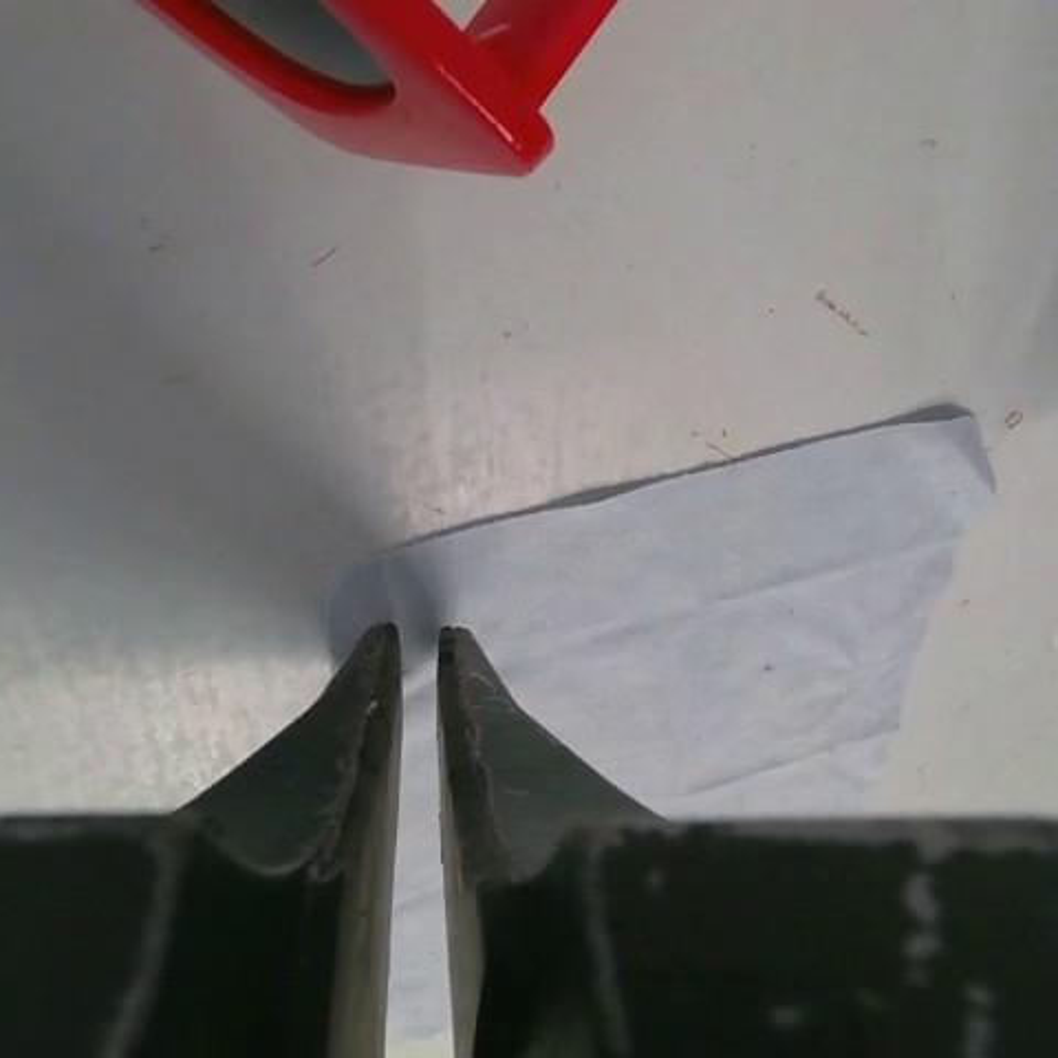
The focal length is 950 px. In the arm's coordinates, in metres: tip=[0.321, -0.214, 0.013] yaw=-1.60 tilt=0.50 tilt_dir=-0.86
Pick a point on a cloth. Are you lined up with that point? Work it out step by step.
Cloth: pixel (693, 611)
Where the gripper would land: (407, 629)
Error right in the image ≈ 0.056 m
Error up in the image ≈ -0.012 m
Image right, in the arm's axes = (cos(yaw), sin(yaw)) = (cos(-1.60), sin(-1.60)) = (-0.029, -1.000)
Image up, in the arm's axes = (-sin(yaw), cos(yaw)) = (1.000, -0.029)
Move = error right × image right + error up × image up = 0.056 × (-0.029, -1.000) + (-0.012) × (1.000, -0.029) = (-0.014, -0.056) m
Target = tip + move = (0.321, -0.214) + (-0.014, -0.056) = (0.307, -0.270) m
Distance to move = √((-0.014)² + (-0.056)²) = 0.058 m
Lined up (within 0.02 m)? 0.058 ≥ 0.02, so no
